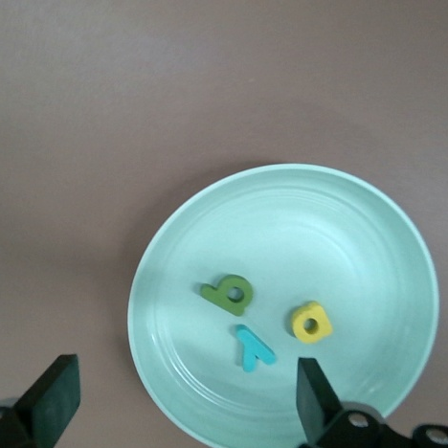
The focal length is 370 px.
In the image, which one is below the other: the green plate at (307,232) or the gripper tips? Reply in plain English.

The gripper tips appear below the green plate at (307,232) in the image.

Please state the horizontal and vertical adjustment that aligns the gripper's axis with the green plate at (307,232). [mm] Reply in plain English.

The in-plane displacement from the gripper axis to the green plate at (307,232) amounts to 73 mm to the right and 49 mm up.

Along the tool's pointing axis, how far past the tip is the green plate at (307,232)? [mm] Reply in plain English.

The approach-axis offset between the TCP and the green plate at (307,232) is 88 mm.

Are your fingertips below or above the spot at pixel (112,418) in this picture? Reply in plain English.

The fingertips appear above the spot at pixel (112,418) in the picture.

